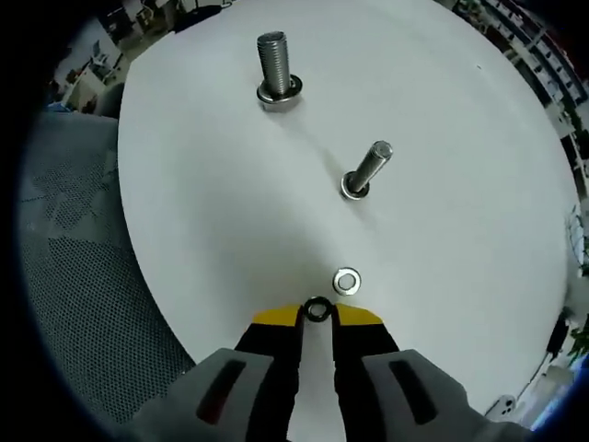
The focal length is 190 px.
The straight-line distance between the round white table seen at (202,203) and the thinner stud seen at (368,168) is 11.6 centimeters.
The straight-line distance between the small dark washer seen at (317,308) and the thick stud seen at (274,63) is 16.6 centimeters.
The straight-line distance between point (412,187) and point (207,299) is 17.6 centimeters.
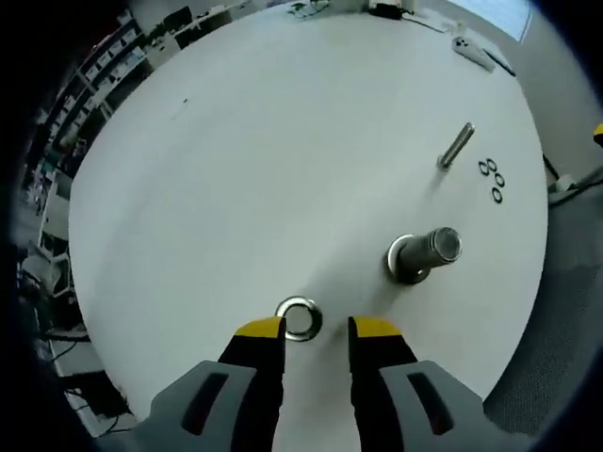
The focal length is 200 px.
The straight-line distance between the thick threaded stud seen at (426,252) and point (453,210) is 10.4 centimeters.
The straight-line distance between the slimmer bolt seen at (456,145) and the white table seen at (283,160) is 16.2 centimeters.
The straight-line distance between point (386,243) and the steel washer seen at (300,318) is 9.1 centimeters.
